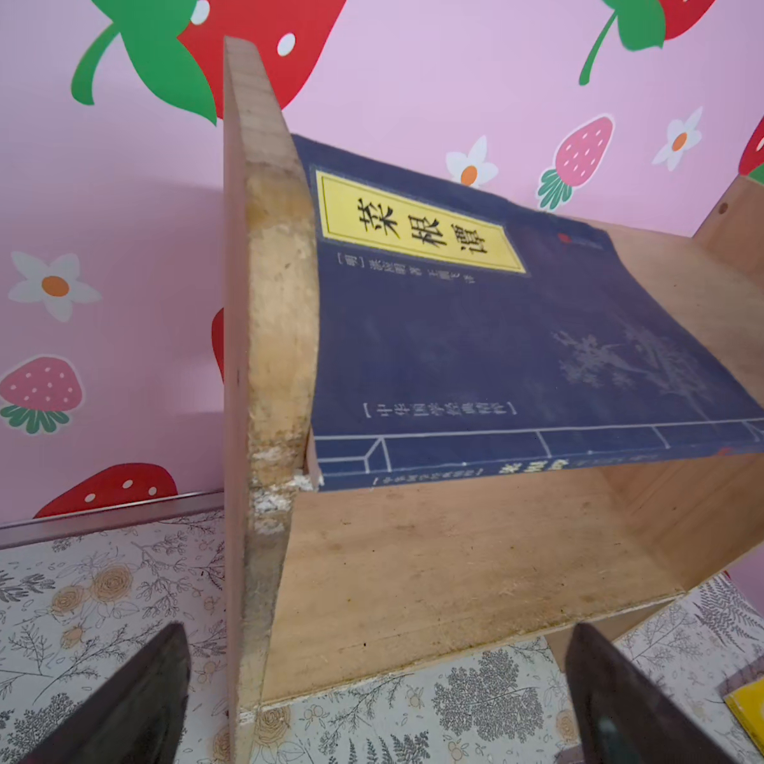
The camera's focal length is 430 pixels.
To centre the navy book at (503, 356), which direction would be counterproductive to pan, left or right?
left
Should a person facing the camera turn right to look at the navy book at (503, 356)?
no
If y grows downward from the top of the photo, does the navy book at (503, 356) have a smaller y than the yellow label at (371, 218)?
no
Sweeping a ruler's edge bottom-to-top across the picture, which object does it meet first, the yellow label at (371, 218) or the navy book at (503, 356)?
the navy book
